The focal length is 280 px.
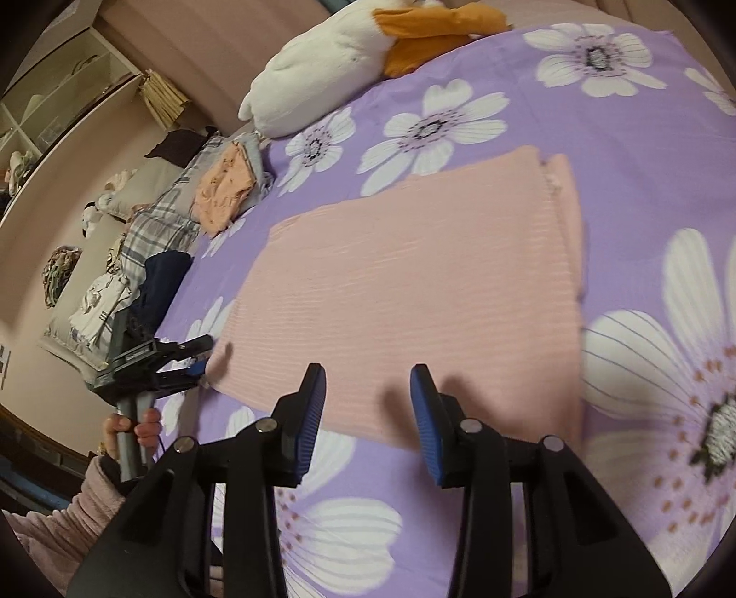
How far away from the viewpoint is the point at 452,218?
21.2cm

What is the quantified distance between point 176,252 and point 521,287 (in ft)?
3.051

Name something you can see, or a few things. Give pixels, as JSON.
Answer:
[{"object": "purple bedsheet", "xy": [635, 152]}, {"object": "fluffy pale pink sleeve", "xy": [69, 520]}]

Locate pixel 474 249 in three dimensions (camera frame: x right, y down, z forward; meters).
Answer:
(0.072, -0.035, 0.182)

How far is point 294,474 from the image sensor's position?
0.067 m

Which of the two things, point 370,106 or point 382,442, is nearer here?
point 382,442

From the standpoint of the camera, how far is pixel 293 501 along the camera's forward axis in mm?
168

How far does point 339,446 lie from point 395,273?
13.7 cm

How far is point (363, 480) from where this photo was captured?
0.154 meters

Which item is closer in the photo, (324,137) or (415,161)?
(415,161)

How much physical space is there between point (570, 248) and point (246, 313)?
344 mm

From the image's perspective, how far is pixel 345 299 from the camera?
239 millimetres

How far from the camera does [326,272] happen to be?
278mm

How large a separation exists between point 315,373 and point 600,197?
230 millimetres

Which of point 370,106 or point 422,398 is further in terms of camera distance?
point 370,106

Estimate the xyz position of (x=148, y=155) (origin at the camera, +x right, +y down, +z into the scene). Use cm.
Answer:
(-130.0, -85.9, 111.5)

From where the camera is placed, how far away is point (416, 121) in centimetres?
38.5

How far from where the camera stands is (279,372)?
0.236 m
